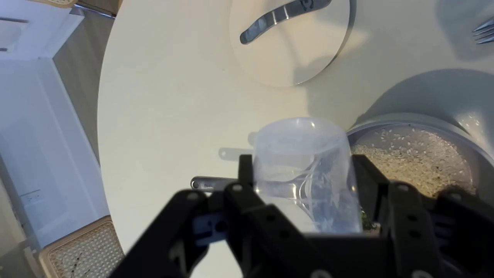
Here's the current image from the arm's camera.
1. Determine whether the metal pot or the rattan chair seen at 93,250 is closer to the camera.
The metal pot is nearer.
